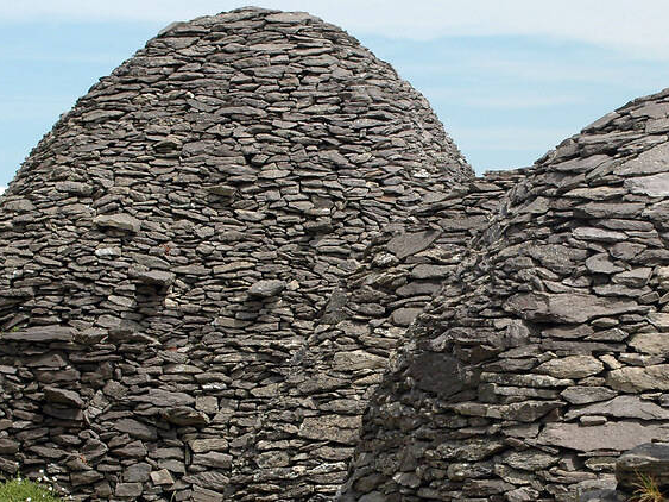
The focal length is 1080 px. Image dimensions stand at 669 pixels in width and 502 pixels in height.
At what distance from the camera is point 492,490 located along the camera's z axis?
31.2 ft

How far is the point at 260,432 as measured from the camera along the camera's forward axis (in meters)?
13.6

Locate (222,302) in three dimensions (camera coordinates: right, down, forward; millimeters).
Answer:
(-1770, 819, 17068)

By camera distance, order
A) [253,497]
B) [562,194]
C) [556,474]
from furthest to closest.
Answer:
[253,497], [562,194], [556,474]

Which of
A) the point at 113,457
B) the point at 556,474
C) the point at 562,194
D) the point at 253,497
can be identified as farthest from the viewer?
the point at 113,457

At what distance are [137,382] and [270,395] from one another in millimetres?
2112

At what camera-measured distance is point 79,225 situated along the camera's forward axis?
58.7 feet

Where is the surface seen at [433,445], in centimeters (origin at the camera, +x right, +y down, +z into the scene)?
(94, 185, 1027)

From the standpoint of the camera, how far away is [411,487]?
10.4 meters

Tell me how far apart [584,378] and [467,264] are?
7.51ft

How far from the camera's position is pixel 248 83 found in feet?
62.7

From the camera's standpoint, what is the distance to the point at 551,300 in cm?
1015

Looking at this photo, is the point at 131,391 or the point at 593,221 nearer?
the point at 593,221

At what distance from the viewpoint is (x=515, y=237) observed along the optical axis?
11015 millimetres

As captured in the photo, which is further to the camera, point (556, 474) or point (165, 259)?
point (165, 259)

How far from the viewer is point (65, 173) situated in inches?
730

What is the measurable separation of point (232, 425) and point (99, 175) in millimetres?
5121

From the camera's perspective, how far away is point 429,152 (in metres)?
18.7

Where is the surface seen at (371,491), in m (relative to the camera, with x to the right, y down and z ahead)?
(0.38, 2.46, 11.05)

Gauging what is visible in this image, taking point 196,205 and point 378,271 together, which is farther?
point 196,205

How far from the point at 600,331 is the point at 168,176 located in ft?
33.0

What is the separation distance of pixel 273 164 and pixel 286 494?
681 cm

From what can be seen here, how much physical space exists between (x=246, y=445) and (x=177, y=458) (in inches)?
110
